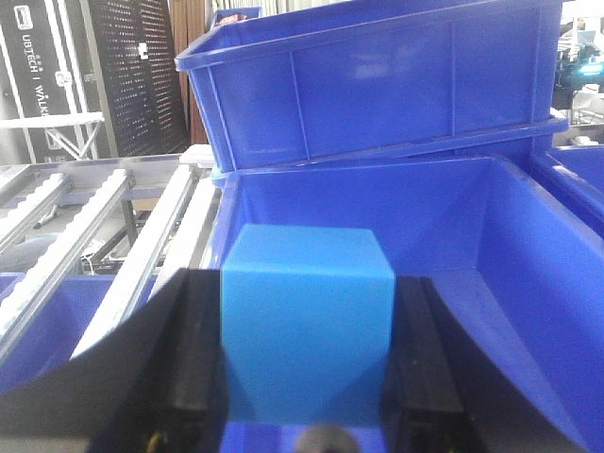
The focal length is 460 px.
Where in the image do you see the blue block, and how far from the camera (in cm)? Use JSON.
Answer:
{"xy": [307, 322], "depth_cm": 9.9}

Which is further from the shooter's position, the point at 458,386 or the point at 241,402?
the point at 241,402

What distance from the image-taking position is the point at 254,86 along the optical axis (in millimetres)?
565

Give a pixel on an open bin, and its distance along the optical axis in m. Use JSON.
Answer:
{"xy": [491, 245], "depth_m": 0.593}

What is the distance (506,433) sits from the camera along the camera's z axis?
0.065m

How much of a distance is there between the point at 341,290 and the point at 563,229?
16.34 inches

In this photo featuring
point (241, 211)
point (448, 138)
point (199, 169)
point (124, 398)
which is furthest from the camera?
point (199, 169)

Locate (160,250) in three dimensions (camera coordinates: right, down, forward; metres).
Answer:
(-0.217, 0.077, 0.789)

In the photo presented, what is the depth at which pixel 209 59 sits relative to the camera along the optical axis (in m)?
0.541

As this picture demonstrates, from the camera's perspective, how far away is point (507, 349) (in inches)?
20.28

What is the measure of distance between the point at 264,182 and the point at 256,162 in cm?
3.5

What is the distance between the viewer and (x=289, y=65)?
0.555 metres

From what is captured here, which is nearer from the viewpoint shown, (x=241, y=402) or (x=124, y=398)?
(x=124, y=398)

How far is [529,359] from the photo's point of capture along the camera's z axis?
1.640ft

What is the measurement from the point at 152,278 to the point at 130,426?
71.1cm

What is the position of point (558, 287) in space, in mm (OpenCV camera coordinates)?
(256, 78, 447)

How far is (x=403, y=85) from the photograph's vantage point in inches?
22.47

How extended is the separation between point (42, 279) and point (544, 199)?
68.3cm

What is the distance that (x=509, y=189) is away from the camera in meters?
0.538
